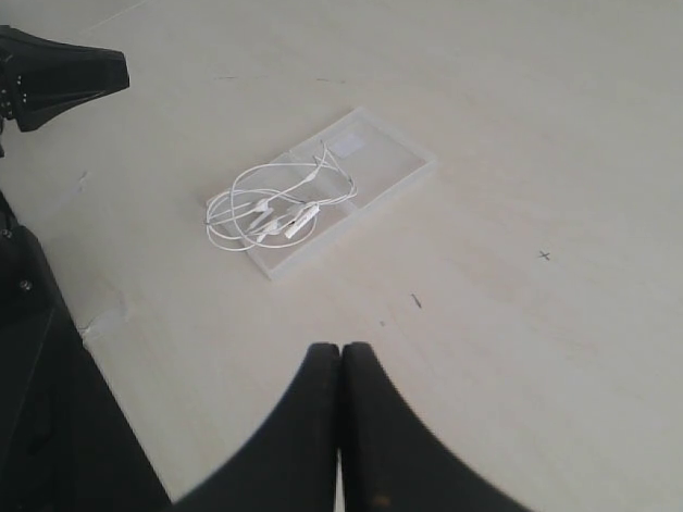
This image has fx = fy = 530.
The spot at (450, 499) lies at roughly 65 millimeters from the camera.
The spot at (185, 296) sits 455 millimeters from the camera.
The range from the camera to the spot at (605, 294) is 398 millimeters.
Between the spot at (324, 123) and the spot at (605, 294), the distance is 311 millimeters.
